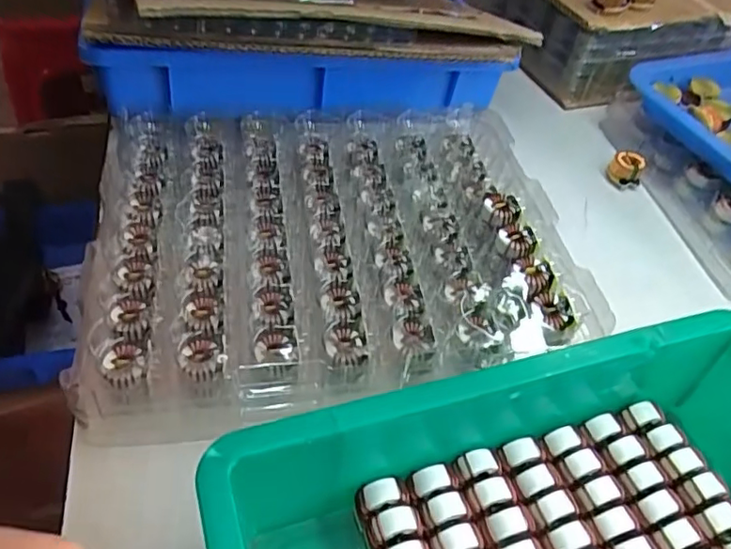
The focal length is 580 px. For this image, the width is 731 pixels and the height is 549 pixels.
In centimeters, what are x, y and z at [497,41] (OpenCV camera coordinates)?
(11.6, -20.5, 50.9)

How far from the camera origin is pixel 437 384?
0.263 meters

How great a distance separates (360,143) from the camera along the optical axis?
47.7cm

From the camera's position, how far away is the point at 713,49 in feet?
2.063

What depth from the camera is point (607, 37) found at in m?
0.593

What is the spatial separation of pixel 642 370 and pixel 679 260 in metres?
0.205

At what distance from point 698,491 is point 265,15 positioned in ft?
1.335

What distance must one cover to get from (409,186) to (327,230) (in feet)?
0.252

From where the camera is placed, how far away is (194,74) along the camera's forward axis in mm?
452

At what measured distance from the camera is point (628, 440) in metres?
0.308

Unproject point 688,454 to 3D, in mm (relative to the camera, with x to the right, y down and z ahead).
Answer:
(171, 95, 306)

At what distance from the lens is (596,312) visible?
34.7 cm

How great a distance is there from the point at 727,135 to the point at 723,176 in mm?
46

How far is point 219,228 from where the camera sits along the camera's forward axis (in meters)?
0.393

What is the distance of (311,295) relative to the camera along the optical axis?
0.356 m

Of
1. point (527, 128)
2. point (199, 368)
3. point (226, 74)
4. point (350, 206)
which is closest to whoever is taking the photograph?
point (199, 368)

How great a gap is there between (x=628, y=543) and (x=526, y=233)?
0.654ft

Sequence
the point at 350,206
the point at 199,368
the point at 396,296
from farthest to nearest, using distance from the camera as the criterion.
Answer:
the point at 350,206
the point at 396,296
the point at 199,368

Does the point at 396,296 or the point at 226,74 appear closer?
the point at 396,296

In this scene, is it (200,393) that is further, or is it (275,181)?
(275,181)

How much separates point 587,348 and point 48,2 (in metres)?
0.664

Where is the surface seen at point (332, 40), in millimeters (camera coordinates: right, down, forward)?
(-27, -187, 463)

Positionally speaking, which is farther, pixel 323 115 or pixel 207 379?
pixel 323 115
